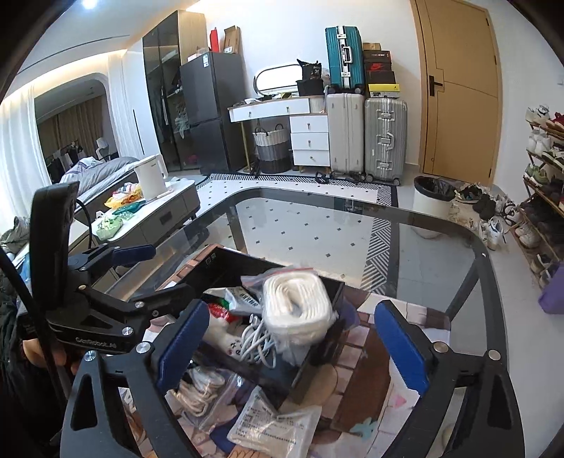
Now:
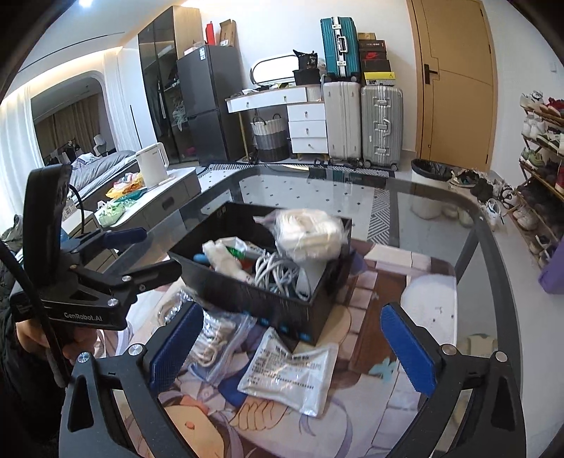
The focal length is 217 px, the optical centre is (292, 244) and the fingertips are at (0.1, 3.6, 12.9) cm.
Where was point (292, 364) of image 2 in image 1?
[277, 421]
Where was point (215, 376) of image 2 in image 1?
[206, 425]
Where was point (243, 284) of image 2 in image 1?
[228, 356]
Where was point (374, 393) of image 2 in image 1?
[353, 449]
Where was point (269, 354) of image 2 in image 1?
[256, 412]
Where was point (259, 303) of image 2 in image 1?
[245, 372]
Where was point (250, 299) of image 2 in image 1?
[236, 364]
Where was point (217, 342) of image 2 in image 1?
[207, 397]
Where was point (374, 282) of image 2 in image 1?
[365, 339]
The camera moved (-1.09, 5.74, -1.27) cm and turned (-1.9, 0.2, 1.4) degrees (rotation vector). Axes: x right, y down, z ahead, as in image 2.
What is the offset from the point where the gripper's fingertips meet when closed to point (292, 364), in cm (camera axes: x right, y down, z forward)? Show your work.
In image 1: (277, 421)
Lens distortion: too large to triangulate
Estimated depth ≈ 17.4 cm
Right of the camera ≈ 0.0 cm
Down from the camera ≈ 10.9 cm
From the fingertips = (right, down, depth) - fingertips = (0.0, 10.9, 17.4) - (0.1, 3.6, 12.9) = (-0.1, 7.3, 4.5) cm
Between the fingers? no
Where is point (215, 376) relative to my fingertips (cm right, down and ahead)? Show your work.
In image 1: (206, 425)
Lens distortion: too large to triangulate
Estimated depth ≈ 16.8 cm
Right of the camera ≈ -7.4 cm
Down from the camera ≈ 12.5 cm
From the fingertips = (right, down, depth) - fingertips = (-7.4, 12.5, 16.8) - (0.1, 3.6, 12.9) = (-7.5, 8.9, 3.9) cm
Between the fingers? no
